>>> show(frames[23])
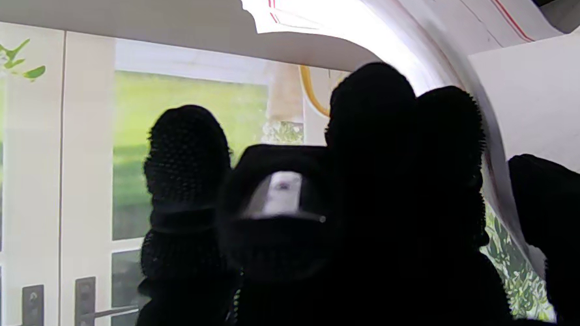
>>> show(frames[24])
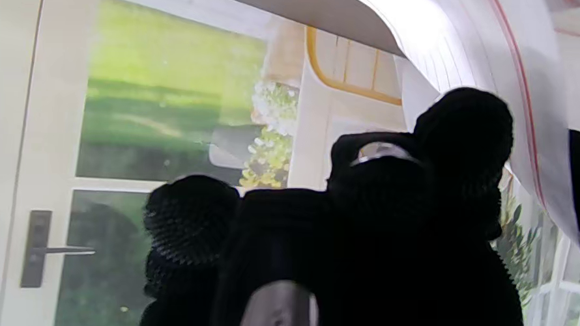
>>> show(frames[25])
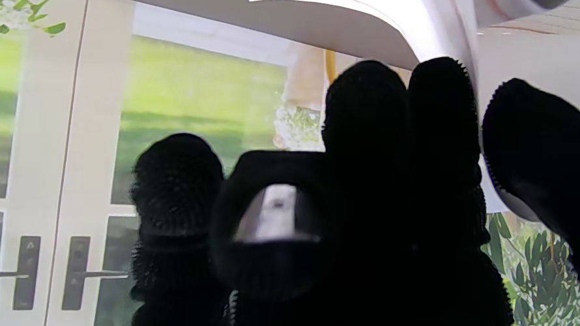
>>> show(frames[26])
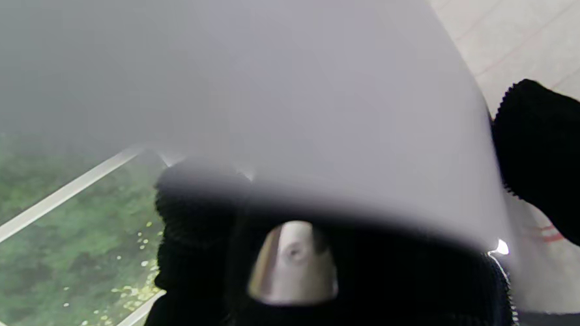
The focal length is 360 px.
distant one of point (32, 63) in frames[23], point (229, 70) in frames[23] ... point (229, 70) in frames[23]
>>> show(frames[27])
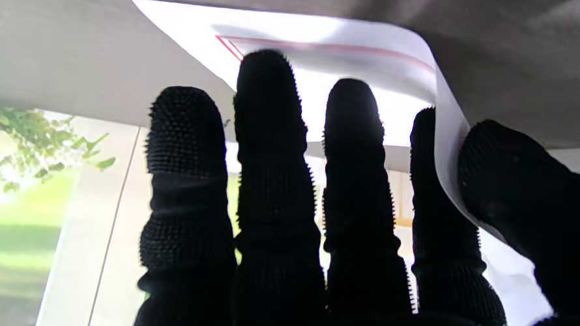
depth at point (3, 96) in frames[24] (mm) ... 347
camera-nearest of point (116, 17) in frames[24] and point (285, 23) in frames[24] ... point (116, 17) in frames[24]
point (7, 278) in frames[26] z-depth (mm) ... 411
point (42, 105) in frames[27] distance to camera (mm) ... 360
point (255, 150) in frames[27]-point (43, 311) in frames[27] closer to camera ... point (255, 150) in frames[27]
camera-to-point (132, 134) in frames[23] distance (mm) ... 406
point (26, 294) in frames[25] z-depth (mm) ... 396
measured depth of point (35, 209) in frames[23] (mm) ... 380
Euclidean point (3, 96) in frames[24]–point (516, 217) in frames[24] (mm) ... 832
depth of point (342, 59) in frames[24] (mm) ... 480
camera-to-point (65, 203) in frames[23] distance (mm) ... 388
